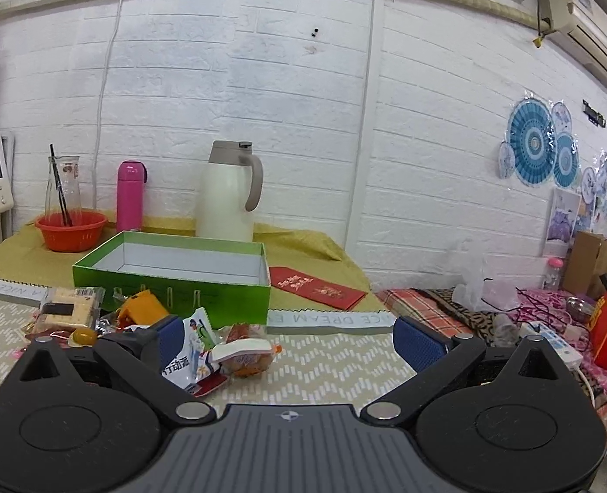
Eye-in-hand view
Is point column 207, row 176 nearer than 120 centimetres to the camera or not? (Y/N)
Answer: Y
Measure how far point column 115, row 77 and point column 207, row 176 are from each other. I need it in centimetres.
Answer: about 37.8 centimetres
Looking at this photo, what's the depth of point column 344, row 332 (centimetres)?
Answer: about 46.2 centimetres
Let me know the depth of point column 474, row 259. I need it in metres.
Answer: about 0.841 metres
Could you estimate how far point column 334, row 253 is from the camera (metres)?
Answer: about 0.815 metres
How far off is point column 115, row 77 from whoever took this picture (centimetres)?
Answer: about 63.3 centimetres
